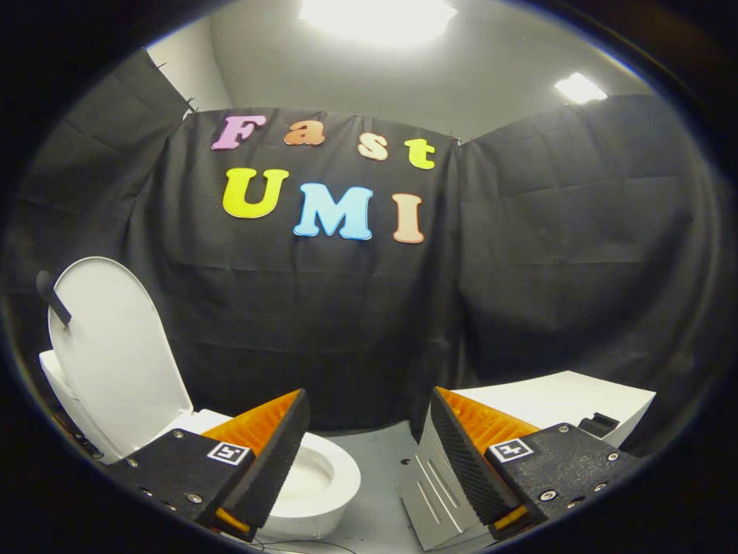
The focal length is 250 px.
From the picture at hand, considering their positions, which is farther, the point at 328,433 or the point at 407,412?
the point at 407,412

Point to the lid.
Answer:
(114,354)

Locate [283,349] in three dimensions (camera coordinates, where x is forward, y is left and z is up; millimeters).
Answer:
(1036, 383, -369)

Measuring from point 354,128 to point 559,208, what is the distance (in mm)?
1180

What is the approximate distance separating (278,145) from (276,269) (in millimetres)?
779

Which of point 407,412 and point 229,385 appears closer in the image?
point 229,385

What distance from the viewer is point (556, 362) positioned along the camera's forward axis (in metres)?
0.706

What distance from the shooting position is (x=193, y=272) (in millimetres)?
944

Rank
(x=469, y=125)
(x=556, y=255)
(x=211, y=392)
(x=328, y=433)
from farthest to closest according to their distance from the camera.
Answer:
(x=469, y=125), (x=328, y=433), (x=211, y=392), (x=556, y=255)

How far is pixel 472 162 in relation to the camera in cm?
127.4

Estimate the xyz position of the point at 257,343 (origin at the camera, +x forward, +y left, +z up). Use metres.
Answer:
(1.005, 0.493, -0.334)

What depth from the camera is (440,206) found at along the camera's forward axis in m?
1.332

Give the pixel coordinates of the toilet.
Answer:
(321, 481)

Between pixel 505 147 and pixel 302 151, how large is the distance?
3.592ft

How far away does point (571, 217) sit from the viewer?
29.17 inches

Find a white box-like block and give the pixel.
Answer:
[560,396]

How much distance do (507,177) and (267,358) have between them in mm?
1530

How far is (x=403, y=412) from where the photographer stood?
121.7 centimetres

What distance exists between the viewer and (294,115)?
1.153 m

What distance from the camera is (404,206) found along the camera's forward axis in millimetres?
1264
